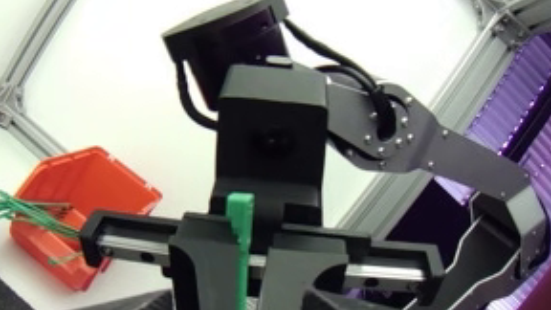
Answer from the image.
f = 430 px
In this image, the depth of the spot at (54,106) is roughly 0.800 m.
The camera depth at the spot at (37,44) is 0.765 m.
The depth of the spot at (331,261) is 0.158 m.
As the crow flies, the spot at (232,307) to the spot at (238,276) is 0.013 m.
